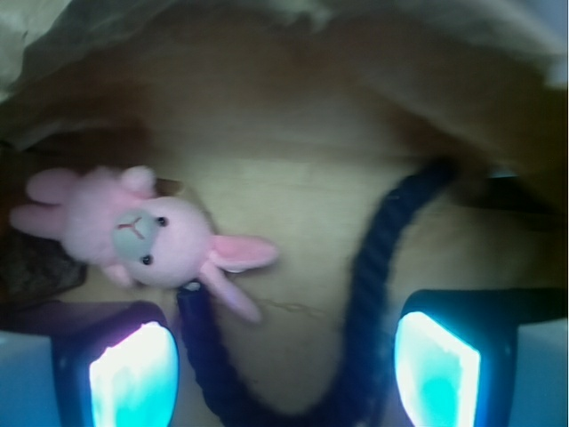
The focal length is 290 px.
Question: What's the depth of the spot at pixel (x=249, y=212) in this frame? Roughly is fine. Answer in a sentence.
Answer: The estimated depth of the spot at pixel (x=249, y=212) from the camera is 15 centimetres.

Question: I'm wondering how far the spot at pixel (x=31, y=100) is from the spot at pixel (x=340, y=401). Roughly is fine. Answer in a sentence.
Answer: The real-world distance between the spot at pixel (x=340, y=401) and the spot at pixel (x=31, y=100) is approximately 18 centimetres.

Question: How far does the camera sit from the spot at pixel (x=206, y=318)? Roughly is fine. Answer in a sentence.
Answer: The picture puts the spot at pixel (x=206, y=318) at a depth of 13 centimetres.

